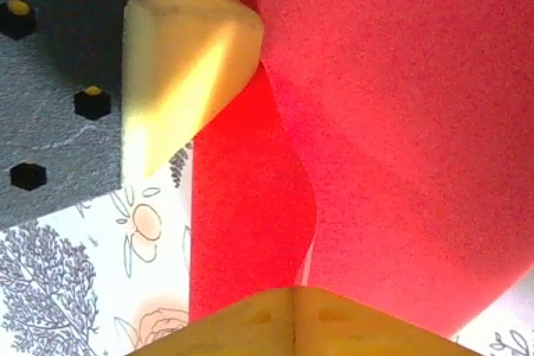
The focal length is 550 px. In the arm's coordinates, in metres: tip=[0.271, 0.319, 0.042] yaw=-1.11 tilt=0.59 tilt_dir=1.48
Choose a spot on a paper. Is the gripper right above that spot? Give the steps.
Paper: pixel (463, 27)
Going straight down, the gripper lands at: (356, 256)
Gap right in the picture ≈ 0.021 m
Gap up in the picture ≈ 0.049 m
Picture right, in the arm's axes = (cos(yaw), sin(yaw)) = (cos(-1.11), sin(-1.11)) = (0.445, -0.896)
Picture up, in the arm's axes = (-sin(yaw), cos(yaw)) = (0.896, 0.445)
Move = gap right × picture right + gap up × picture up = 0.021 × (0.445, -0.896) + 0.049 × (0.896, 0.445) = (0.053, 0.003) m
New position = tip + move = (0.271, 0.319) + (0.053, 0.003) = (0.324, 0.322) m
Length of the move = √(0.053² + 0.003²) = 0.053 m
Lined up (within 0.02 m)? 0.053 ≥ 0.02, so no
